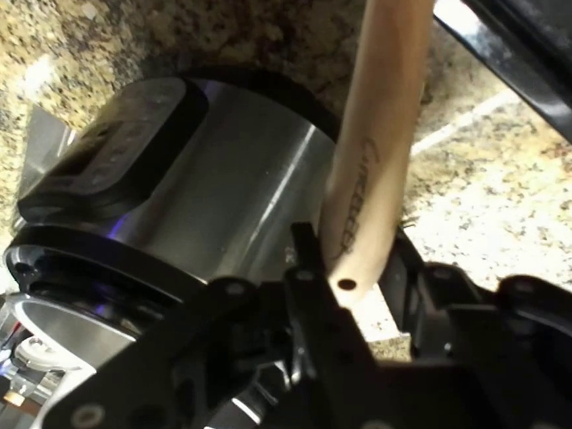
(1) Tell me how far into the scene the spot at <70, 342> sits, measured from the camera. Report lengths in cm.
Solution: 37.6 cm
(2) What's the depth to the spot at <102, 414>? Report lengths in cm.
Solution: 8.0 cm
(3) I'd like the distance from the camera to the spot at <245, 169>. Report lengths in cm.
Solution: 29.0 cm
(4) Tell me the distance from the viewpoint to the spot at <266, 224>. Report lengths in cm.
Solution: 28.1 cm
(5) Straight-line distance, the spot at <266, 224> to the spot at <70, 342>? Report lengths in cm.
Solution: 20.9 cm
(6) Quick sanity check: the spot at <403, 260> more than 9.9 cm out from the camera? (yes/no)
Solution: yes
